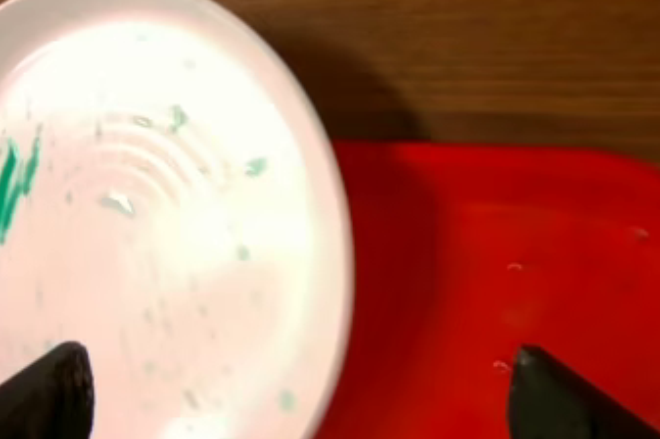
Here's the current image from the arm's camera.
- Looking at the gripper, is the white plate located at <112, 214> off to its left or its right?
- left
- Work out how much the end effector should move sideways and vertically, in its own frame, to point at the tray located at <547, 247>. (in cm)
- 7.2 centimetres right; 3.5 centimetres down
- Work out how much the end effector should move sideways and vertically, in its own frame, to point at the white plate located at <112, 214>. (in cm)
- 6.8 centimetres left; 4.7 centimetres down
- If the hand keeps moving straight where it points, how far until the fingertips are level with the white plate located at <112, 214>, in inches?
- 4.9 inches
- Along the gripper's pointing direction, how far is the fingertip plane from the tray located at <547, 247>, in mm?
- 85 millimetres
